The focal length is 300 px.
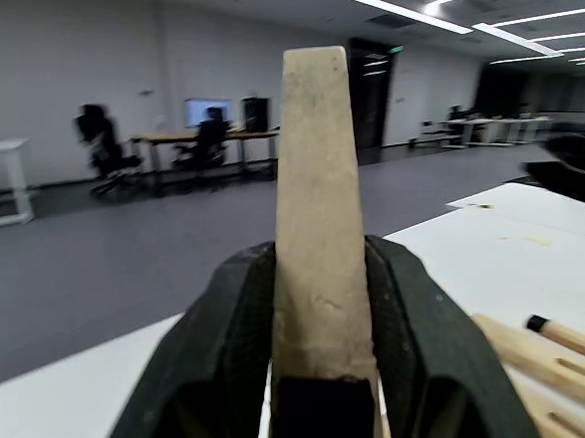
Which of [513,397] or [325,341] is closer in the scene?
[513,397]

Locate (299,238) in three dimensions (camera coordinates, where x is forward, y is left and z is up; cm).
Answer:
(8.9, -0.2, -0.6)

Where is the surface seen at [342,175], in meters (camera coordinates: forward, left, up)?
(0.098, -0.016, 0.014)

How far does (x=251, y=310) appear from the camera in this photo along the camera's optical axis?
6.7 centimetres

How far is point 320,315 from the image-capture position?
79mm

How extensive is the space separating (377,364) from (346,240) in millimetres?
34

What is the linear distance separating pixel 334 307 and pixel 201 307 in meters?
0.035

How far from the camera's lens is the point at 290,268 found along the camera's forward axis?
8.5 centimetres

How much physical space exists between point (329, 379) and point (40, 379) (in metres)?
0.395

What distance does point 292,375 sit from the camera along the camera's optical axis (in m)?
0.074

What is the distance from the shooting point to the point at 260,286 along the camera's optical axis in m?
0.074

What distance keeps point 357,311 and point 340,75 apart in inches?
3.46

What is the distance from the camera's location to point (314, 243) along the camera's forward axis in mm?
88

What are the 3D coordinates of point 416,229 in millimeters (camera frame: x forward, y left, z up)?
(700, -291, -25)

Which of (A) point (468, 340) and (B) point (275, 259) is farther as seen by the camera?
(B) point (275, 259)

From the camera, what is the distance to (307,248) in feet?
0.286

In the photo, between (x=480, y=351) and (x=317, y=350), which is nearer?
(x=480, y=351)

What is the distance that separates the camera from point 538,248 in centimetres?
60.2

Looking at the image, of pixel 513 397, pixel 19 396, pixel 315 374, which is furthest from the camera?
pixel 19 396

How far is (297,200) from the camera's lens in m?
0.095

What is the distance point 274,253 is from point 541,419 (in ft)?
1.043

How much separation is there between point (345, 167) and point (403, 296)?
50 mm

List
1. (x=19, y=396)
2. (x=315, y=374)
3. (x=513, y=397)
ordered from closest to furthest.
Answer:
1. (x=513, y=397)
2. (x=315, y=374)
3. (x=19, y=396)
